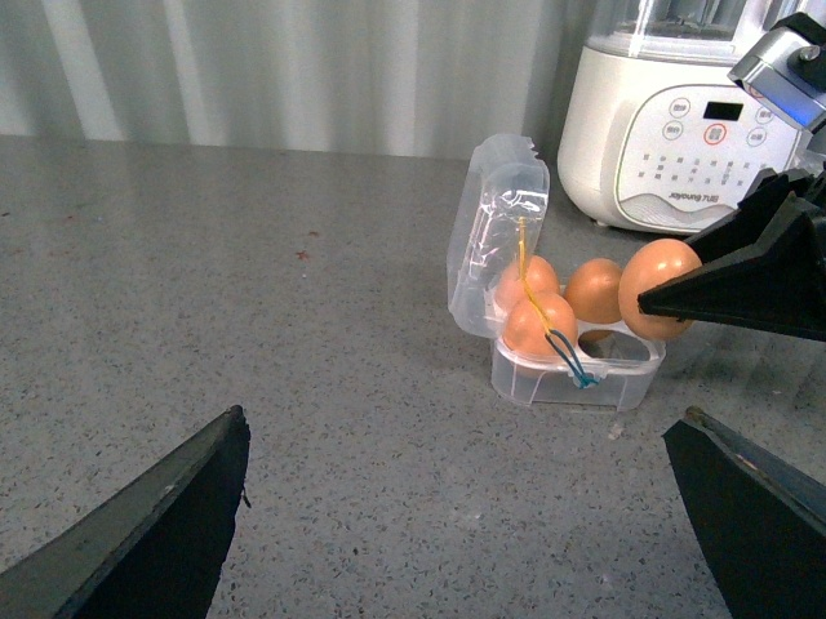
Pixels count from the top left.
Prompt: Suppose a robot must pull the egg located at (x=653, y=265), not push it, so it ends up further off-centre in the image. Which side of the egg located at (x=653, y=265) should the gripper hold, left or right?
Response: right

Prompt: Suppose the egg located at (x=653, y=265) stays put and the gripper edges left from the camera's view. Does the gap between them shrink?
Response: no

